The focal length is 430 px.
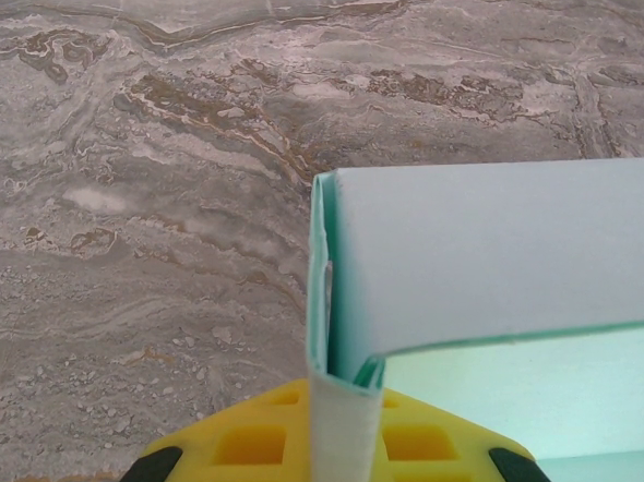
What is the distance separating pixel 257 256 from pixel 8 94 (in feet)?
0.603

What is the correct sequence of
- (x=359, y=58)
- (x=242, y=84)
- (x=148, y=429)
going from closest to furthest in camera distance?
(x=148, y=429) → (x=242, y=84) → (x=359, y=58)

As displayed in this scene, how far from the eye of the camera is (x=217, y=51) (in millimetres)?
299

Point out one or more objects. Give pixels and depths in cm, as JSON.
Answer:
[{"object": "paper box", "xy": [498, 255], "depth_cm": 5.8}]

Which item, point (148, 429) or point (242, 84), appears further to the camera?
point (242, 84)

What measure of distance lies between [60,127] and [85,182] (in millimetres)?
44

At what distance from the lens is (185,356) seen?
0.204 meters

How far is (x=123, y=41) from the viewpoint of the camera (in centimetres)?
29.1

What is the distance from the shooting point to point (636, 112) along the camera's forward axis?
0.331 meters

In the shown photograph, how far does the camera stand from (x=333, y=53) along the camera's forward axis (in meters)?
0.313

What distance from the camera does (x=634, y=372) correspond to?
0.108 metres

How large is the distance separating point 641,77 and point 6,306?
47.5 centimetres

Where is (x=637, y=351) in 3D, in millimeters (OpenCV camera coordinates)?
(79, 28, 104)

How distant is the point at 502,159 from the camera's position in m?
0.289

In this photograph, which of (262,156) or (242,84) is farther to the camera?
(242,84)

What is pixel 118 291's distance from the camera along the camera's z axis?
8.43 inches

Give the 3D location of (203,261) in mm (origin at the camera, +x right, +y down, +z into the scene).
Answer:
(-63, 11, 227)

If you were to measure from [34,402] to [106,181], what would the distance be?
0.386 ft
